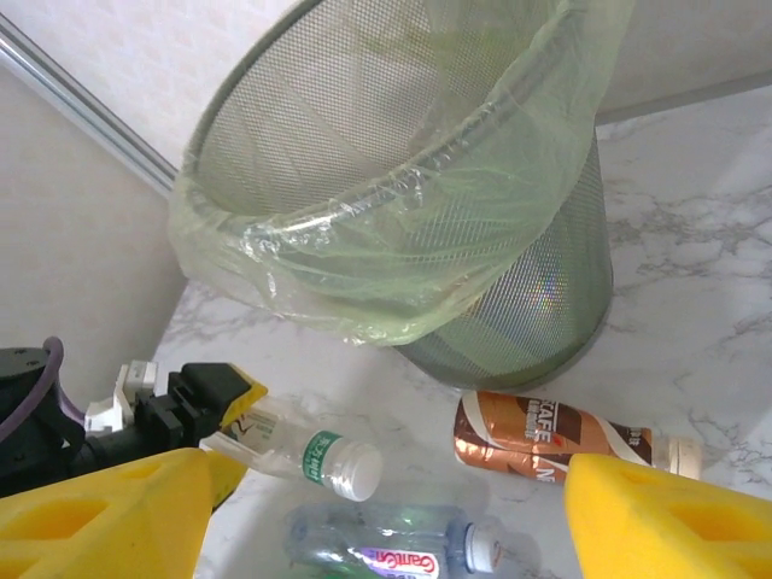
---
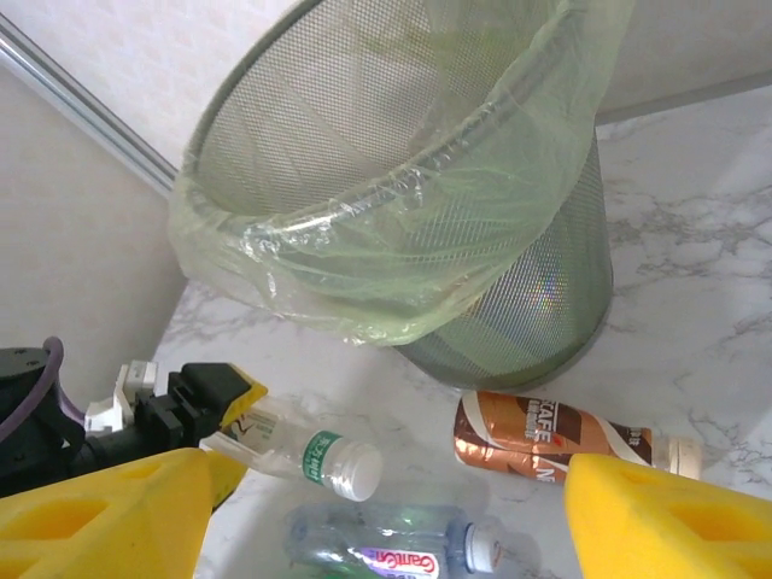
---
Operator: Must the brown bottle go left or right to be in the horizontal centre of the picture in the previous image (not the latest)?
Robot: left
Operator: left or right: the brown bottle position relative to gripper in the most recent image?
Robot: right
